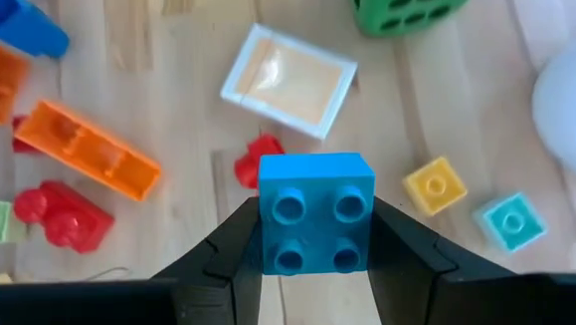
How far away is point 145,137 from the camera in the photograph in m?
0.278

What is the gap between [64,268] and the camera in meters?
0.268

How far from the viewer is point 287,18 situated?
0.925ft

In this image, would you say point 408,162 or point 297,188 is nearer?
point 297,188

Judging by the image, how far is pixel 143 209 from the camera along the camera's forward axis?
0.270 meters

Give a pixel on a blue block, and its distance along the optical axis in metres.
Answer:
[316, 213], 0.089 metres

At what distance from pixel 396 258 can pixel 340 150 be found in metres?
0.193

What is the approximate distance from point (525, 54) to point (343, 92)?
6.13 inches

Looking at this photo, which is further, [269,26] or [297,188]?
[269,26]

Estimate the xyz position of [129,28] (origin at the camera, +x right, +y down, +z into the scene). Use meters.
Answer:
(-0.144, -0.122, 0.292)

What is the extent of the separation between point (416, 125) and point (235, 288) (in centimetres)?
23.6

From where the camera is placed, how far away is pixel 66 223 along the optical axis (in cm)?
23.7

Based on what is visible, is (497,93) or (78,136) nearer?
(78,136)

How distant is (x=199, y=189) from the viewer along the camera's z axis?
269 mm

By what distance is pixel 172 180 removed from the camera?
0.271 metres

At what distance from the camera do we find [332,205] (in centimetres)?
8.7

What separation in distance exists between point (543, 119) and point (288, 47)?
8.01 inches

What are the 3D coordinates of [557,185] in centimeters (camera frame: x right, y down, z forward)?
(20.8, 1.8, 24.8)
